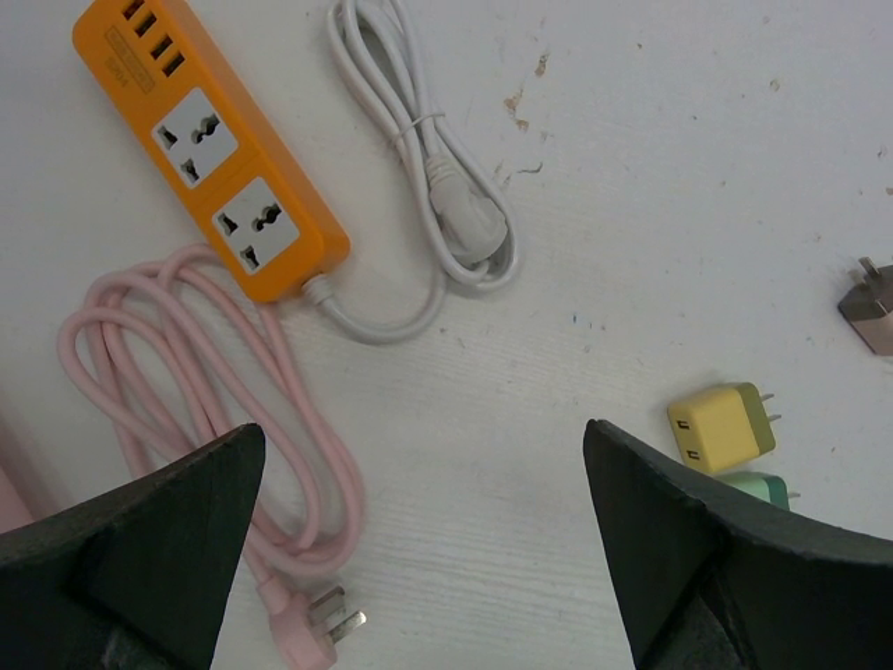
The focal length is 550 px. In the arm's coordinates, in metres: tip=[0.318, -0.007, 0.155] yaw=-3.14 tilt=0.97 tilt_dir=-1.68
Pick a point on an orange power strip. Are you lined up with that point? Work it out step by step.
Orange power strip: at (209, 138)
Spot straight below the gripper: (392, 416)
Offset right in the picture ≈ -0.088 m
Offset up in the picture ≈ 0.126 m
Picture right, in the arm's axes = (cos(yaw), sin(yaw)) = (cos(-3.14), sin(-3.14)) = (-1.000, -0.002)
Picture up, in the arm's axes = (-sin(yaw), cos(yaw)) = (0.002, -1.000)
Move = offset right · picture right + offset up · picture up = -0.088 · (-1.000, -0.002) + 0.126 · (0.002, -1.000) = (0.088, -0.126) m
Goal = tip + move = (0.318, -0.007) + (0.088, -0.126) = (0.406, -0.133) m
Distance to move = √(0.088² + (-0.126)²) = 0.154 m
Lined up (within 0.02 m)? 0.154 ≥ 0.02, so no
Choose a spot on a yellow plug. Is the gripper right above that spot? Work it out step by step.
Yellow plug: at (720, 425)
Spot straight below the gripper: (392, 416)
Offset right in the picture ≈ 0.178 m
Offset up in the picture ≈ -0.004 m
Picture right, in the arm's axes = (cos(yaw), sin(yaw)) = (cos(-3.14), sin(-3.14)) = (-1.000, -0.002)
Picture up, in the arm's axes = (-sin(yaw), cos(yaw)) = (0.002, -1.000)
Move = offset right · picture right + offset up · picture up = 0.178 · (-1.000, -0.002) + (-0.004) · (0.002, -1.000) = (-0.178, 0.004) m
Goal = tip + move = (0.318, -0.007) + (-0.178, 0.004) = (0.140, -0.003) m
Distance to move = √((-0.178)² + 0.004²) = 0.178 m
Lined up (within 0.02 m)? 0.178 ≥ 0.02, so no
